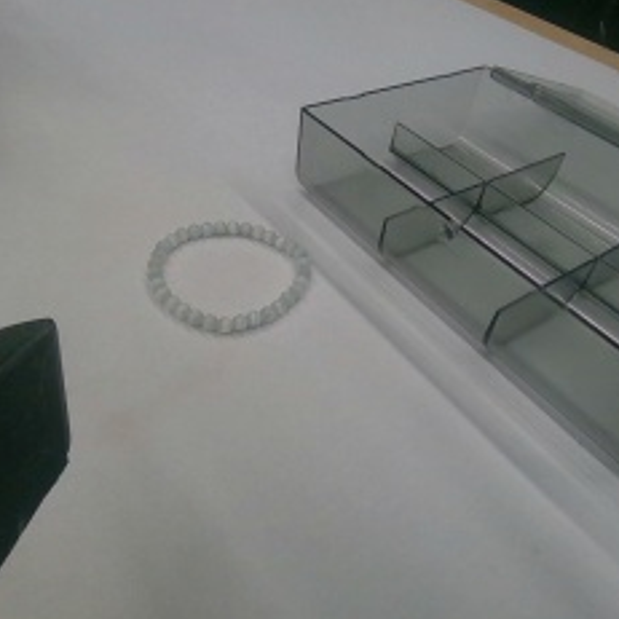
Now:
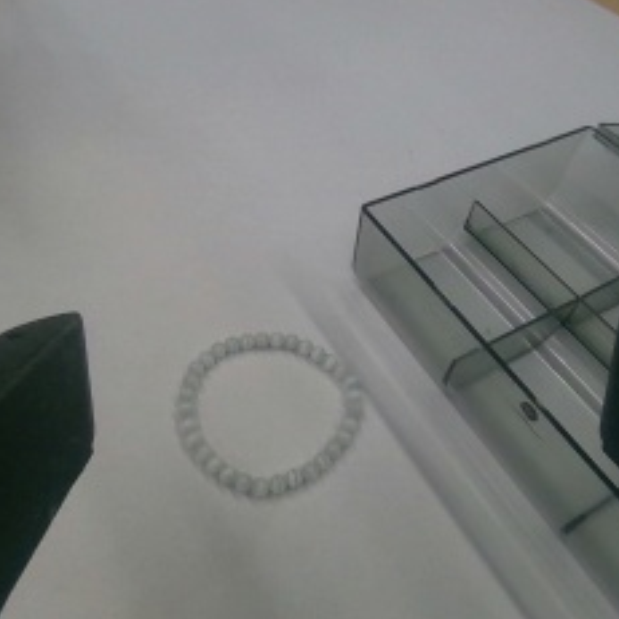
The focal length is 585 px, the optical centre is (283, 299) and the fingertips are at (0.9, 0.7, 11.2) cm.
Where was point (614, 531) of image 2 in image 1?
[533, 348]
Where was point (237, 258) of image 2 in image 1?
[193, 174]
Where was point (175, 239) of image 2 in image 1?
[137, 162]
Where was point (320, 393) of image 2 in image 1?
[273, 264]
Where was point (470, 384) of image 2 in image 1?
[403, 256]
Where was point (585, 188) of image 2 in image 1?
[488, 131]
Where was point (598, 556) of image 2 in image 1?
[521, 367]
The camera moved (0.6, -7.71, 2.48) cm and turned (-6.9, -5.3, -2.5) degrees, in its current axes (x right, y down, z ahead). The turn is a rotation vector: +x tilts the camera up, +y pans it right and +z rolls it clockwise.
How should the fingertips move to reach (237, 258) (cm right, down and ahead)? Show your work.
In image 1: (193, 174)
Lens distortion: small
Without the rotation = (193, 174) rotated by (6.9, 5.3, 2.5) degrees = (253, 97)
Shift in y = 97 - 258 = -161 px
Pixels from centre = 97 - 299 = -202 px
Depth = (focal length * move down - pixels from centre * move ahead) / shift = (585 * (-7.71) - (-202) * 2.48) / (-161) = (-4510.35 - (-500.96)) / (-161) = -4009.39 / (-161) = 24.9 cm
Right of the camera = (x - centre x) * depth / focal length = (237 - 283) * 24.9 / 585 = -2.0 cm
Down from the camera = (y - centre y) * depth / focal length = (258 - 299) * 24.9 / 585 = -1.7 cm
Offset = (right, down, depth) - fingertips = (-2.0, -1.7, 24.9) - (0.9, 0.7, 11.2) = (-2.9, -2.4, 13.7) cm
If I closed now, would that point be between the fingertips? no
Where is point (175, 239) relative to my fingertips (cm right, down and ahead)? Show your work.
In image 1: (137, 162)
Lens distortion: small
Without the rotation = (137, 162) rotated by (6.9, 5.3, 2.5) degrees = (197, 83)
Shift in y = 83 - 239 = -156 px
Pixels from centre = 83 - 299 = -216 px
Depth = (focal length * move down - pixels from centre * move ahead) / shift = (585 * (-7.71) - (-216) * 2.48) / (-156) = (-4510.35 - (-535.68)) / (-156) = -3974.67 / (-156) = 25.5 cm
Right of the camera = (x - centre x) * depth / focal length = (175 - 283) * 25.5 / 585 = -4.7 cm
Down from the camera = (y - centre y) * depth / focal length = (239 - 299) * 25.5 / 585 = -2.6 cm
Offset = (right, down, depth) - fingertips = (-4.7, -2.6, 25.5) - (0.9, 0.7, 11.2) = (-5.6, -3.3, 14.3) cm
If I closed now, would that point be between the fingertips? no
